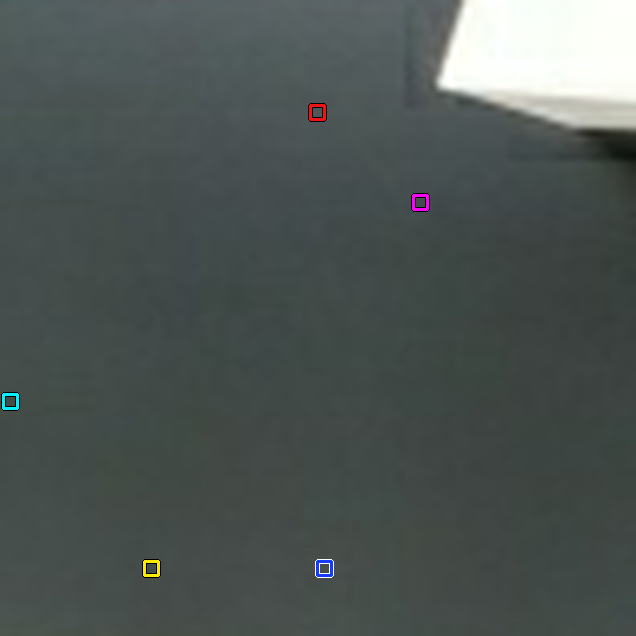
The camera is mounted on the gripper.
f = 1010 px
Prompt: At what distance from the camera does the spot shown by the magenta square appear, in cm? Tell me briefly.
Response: About 16.6 centimeters from the camera.

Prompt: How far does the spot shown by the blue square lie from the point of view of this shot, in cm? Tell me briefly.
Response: Depth: 17.0 centimeters.

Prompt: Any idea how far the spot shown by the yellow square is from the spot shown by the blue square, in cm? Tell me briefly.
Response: That's roughly 1.9 centimeters.

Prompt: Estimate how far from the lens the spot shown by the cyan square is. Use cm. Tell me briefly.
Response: It's roughly 18.6 centimeters from the lens.

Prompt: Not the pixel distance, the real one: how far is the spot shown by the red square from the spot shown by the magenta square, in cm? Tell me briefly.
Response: ~1.9 centimeters

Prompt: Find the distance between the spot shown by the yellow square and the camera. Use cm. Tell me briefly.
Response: That's 17.8 centimeters.

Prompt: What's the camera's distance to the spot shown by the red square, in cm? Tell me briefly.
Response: The spot shown by the red square sits about 17.1 centimeters away.

